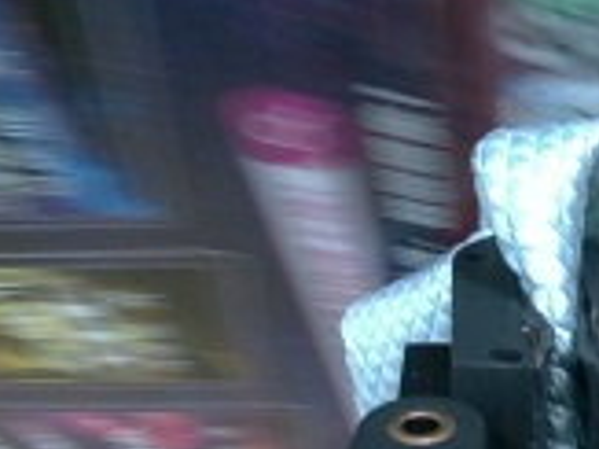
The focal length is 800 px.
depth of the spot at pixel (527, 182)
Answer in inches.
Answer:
Approximately 3.5 inches
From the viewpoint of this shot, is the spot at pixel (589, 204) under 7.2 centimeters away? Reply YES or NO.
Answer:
NO
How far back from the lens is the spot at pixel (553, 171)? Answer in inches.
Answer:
Approximately 3.4 inches
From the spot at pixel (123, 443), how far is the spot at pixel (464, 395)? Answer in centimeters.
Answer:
Approximately 13.0 centimeters
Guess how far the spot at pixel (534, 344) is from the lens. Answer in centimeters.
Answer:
Approximately 8.3 centimeters
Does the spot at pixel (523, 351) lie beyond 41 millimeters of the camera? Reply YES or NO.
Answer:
YES
